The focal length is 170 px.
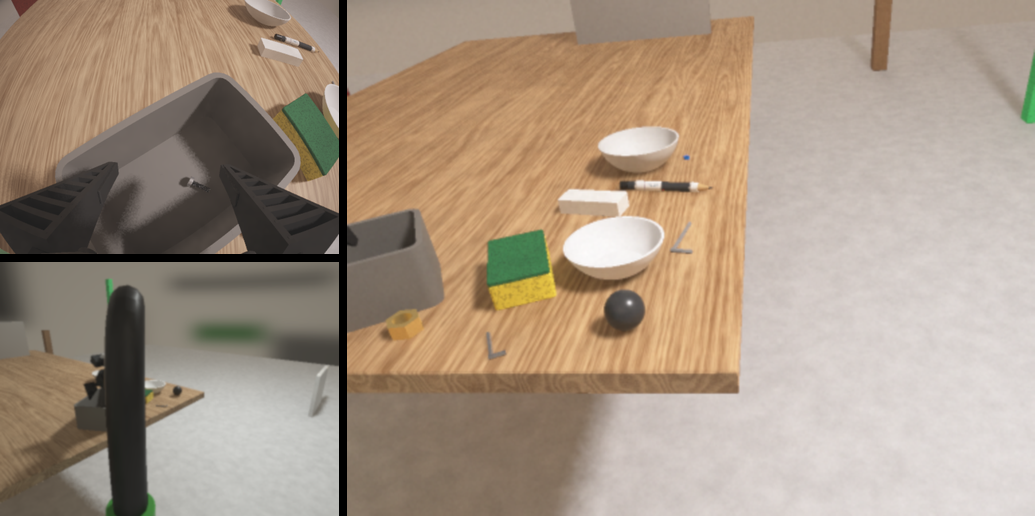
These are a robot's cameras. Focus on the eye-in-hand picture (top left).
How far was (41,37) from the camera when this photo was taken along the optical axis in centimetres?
35.3

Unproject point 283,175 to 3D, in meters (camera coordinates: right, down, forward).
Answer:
(0.095, 0.040, 0.118)

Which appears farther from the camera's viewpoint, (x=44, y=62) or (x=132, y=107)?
(x=44, y=62)

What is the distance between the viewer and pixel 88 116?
9.03 inches

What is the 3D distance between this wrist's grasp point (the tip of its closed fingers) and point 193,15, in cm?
38.9

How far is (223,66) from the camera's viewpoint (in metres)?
0.270

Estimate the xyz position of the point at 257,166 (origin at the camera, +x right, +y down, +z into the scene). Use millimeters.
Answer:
(102, 46, 179)

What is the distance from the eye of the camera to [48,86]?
0.261 metres

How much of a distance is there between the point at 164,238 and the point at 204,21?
0.411 meters

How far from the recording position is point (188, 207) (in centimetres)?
17.2

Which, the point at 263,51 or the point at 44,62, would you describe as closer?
the point at 263,51

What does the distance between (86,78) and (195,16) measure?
0.290m

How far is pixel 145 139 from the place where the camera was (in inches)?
6.78

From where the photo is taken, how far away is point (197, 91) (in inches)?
6.16

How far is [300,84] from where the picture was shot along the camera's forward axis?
0.847ft

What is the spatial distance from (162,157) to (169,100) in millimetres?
80

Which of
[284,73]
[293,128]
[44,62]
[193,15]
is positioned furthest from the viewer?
[193,15]

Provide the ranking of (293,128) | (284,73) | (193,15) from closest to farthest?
(293,128) → (284,73) → (193,15)

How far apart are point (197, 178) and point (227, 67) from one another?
7.54 inches

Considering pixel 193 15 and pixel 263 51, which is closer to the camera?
pixel 263 51

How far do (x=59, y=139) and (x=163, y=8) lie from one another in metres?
0.391

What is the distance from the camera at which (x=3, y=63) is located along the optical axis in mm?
321

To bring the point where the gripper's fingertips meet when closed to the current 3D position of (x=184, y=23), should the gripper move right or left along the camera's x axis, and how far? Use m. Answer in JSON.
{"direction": "right", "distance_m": 0.033}

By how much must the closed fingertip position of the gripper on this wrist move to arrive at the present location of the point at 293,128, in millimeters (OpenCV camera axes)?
(159, -26, 71)

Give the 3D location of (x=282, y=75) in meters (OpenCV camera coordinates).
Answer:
(0.211, -0.096, 0.266)

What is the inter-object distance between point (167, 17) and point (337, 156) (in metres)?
0.426
